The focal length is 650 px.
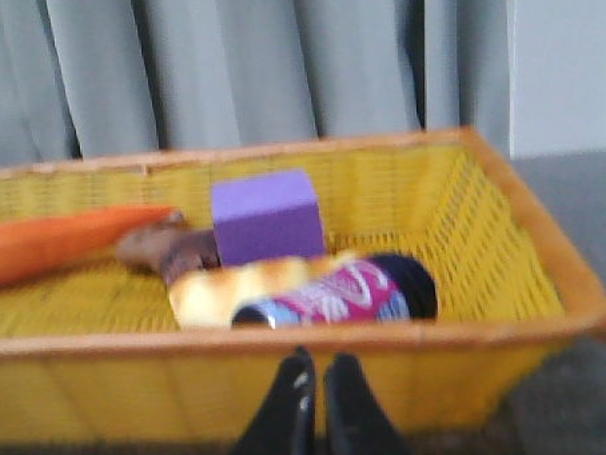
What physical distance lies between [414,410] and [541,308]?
57 mm

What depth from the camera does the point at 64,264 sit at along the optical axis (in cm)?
45.2

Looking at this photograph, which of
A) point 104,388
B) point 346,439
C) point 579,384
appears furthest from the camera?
point 579,384

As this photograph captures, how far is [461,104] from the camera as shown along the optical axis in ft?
2.103

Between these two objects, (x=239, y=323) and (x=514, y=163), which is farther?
(x=514, y=163)

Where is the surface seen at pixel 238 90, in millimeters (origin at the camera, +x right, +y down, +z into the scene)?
(-62, -131, 623)

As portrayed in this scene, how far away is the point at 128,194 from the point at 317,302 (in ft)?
0.862

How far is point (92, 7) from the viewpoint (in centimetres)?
60.0

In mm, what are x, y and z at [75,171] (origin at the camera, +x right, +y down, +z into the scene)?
(-168, -41, 487)

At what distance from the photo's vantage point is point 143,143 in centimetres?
65.6

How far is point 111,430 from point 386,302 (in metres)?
0.117

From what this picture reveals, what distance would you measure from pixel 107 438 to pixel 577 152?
20.89 inches

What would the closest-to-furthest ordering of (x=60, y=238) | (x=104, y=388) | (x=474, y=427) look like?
1. (x=104, y=388)
2. (x=474, y=427)
3. (x=60, y=238)

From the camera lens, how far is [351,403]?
0.093 metres

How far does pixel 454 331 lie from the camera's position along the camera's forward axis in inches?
7.35

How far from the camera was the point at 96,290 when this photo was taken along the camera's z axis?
1.349ft

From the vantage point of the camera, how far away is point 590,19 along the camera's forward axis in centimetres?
59.2

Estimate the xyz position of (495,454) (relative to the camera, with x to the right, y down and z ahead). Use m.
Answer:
(0.071, 0.084, 0.242)

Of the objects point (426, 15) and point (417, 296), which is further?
point (426, 15)

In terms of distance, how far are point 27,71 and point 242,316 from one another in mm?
465

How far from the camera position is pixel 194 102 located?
2.147 feet

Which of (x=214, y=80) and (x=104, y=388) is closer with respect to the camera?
(x=104, y=388)

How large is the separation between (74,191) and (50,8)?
21.7cm
